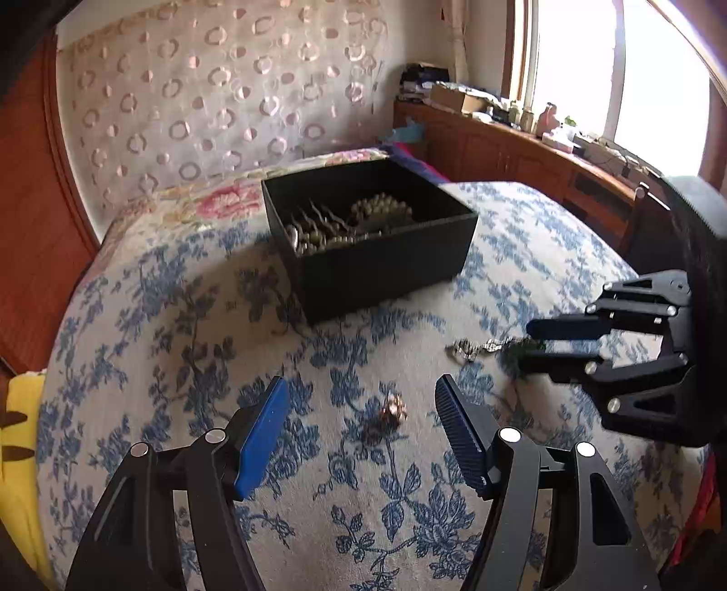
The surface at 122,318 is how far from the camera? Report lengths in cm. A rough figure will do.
18 cm.
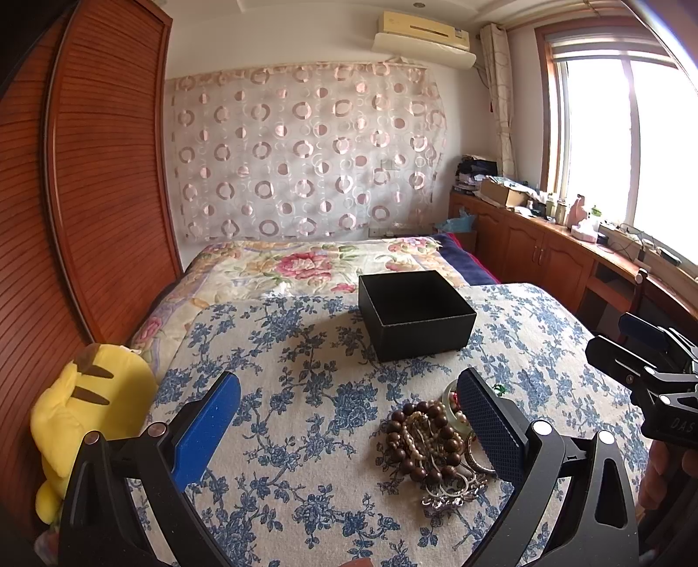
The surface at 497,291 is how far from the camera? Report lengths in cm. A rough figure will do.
47 cm.
